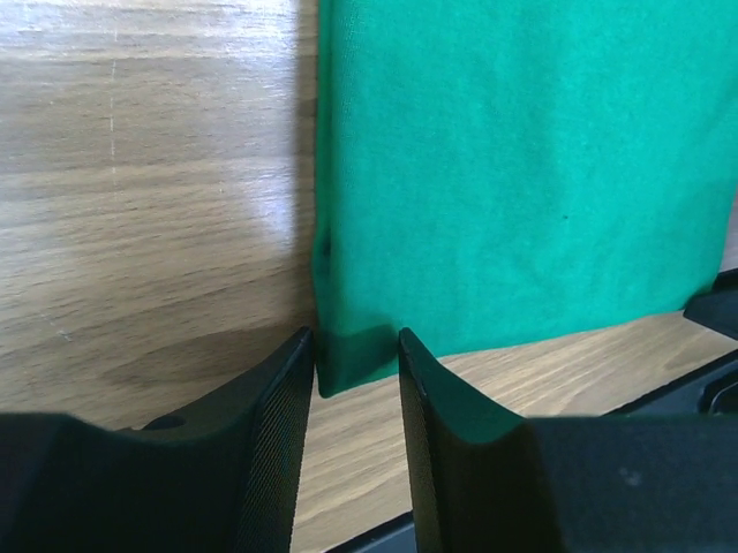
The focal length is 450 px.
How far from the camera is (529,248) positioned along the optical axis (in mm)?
176

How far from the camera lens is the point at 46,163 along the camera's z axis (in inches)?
4.02

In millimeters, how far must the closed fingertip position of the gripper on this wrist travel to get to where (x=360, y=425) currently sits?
49

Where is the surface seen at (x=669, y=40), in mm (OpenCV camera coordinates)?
(121, -98, 181)

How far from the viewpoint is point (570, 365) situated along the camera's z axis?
0.786 ft

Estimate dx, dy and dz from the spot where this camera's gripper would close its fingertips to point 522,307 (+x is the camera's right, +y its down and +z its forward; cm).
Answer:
(6.8, -0.8, 3.6)

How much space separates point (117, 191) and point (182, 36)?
0.134 feet

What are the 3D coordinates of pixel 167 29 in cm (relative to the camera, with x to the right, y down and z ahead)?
(-4.8, -5.9, 10.5)

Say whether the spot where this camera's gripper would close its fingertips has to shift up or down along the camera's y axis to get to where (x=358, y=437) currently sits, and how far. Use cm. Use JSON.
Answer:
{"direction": "down", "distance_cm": 4.3}

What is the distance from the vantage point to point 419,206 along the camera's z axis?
14.5 centimetres

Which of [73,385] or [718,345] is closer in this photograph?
[73,385]

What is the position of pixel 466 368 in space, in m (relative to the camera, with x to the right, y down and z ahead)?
(0.042, 0.038, 0.199)

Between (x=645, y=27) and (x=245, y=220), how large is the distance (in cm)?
16.8

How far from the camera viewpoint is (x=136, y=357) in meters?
0.127

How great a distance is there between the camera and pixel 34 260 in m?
0.107

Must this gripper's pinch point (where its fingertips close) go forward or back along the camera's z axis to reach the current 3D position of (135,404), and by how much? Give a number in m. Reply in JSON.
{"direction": "back", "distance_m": 0.018}

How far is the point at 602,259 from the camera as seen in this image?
0.205 m

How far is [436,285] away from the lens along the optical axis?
0.522 ft

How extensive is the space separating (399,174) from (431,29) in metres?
0.041

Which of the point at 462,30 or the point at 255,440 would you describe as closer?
the point at 255,440

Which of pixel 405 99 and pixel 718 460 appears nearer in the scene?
pixel 718 460

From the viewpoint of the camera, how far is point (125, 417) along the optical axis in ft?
0.430

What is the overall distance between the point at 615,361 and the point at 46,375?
0.271 meters

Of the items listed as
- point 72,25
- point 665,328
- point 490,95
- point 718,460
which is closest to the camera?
point 718,460

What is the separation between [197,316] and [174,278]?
14 mm

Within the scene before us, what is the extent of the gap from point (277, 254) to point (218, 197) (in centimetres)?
2.4

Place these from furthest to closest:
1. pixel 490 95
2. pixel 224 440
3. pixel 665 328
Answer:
pixel 665 328 > pixel 490 95 > pixel 224 440
